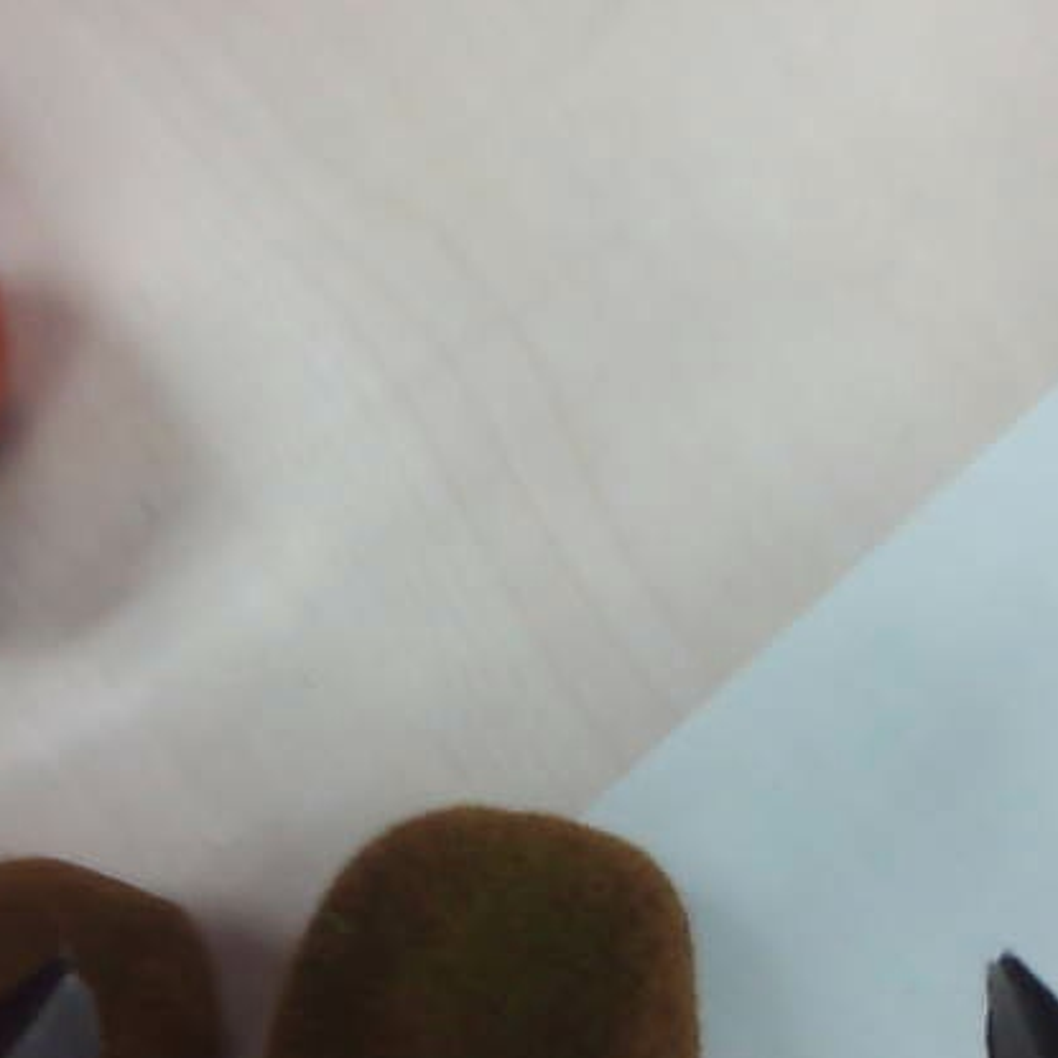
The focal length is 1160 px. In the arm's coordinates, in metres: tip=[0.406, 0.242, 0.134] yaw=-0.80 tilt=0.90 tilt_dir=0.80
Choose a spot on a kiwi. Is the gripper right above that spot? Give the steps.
Kiwi: at (490, 985)
Spot straight below the gripper: (593, 964)
Gap right in the image ≈ -0.013 m
Gap up in the image ≈ -0.003 m
Image right, in the arm's axes = (cos(yaw), sin(yaw)) = (cos(-0.80), sin(-0.80)) = (0.697, -0.717)
Image up, in the arm's axes = (-sin(yaw), cos(yaw)) = (0.717, 0.697)
Move = gap right × image right + gap up × image up = -0.013 × (0.697, -0.717) + (-0.003) × (0.717, 0.697) = (-0.011, 0.007) m
New position = tip + move = (0.406, 0.242) + (-0.011, 0.007) = (0.395, 0.249) m
Distance to move = √((-0.011)² + 0.007²) = 0.013 m
Lined up (within 0.02 m)? 0.013 < 0.02, so yes
